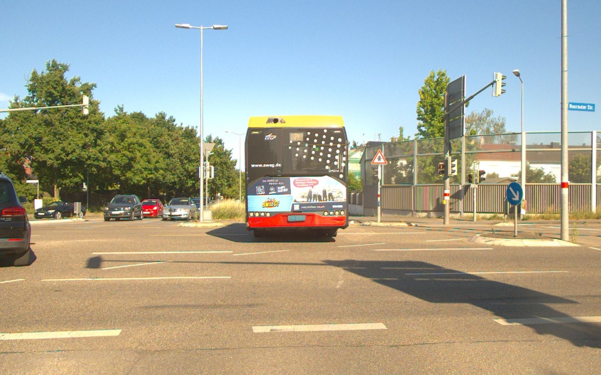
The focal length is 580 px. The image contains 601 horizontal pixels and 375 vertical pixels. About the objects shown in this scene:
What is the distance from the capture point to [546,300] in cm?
780

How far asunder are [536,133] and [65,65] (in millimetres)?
42391

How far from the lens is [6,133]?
5258 centimetres

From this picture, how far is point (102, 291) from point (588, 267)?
27.6 feet

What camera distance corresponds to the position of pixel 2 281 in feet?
30.5

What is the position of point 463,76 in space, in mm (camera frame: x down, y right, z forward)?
(-5023, 7767, 27583)

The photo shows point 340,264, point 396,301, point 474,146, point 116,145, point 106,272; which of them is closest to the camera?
point 396,301

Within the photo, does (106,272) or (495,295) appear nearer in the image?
(495,295)

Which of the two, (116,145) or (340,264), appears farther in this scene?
(116,145)

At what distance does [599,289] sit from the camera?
8445 mm

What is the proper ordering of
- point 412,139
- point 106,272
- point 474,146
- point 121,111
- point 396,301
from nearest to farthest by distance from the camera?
point 396,301 → point 106,272 → point 474,146 → point 412,139 → point 121,111

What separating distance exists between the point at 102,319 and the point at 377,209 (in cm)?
4061

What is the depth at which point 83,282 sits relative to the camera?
904 cm

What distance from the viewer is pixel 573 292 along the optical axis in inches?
326

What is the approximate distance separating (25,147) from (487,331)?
53594 mm

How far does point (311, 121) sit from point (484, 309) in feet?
24.8

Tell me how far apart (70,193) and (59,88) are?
59.5 ft

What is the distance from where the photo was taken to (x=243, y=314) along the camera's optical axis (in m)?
7.12

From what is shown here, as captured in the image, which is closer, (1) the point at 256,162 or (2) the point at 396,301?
(2) the point at 396,301

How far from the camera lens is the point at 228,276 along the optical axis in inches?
381

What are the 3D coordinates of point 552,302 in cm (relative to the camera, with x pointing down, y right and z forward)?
(146, 333, 767)

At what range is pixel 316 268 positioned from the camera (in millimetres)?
10506

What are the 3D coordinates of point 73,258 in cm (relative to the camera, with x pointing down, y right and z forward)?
(138, -462, 1194)
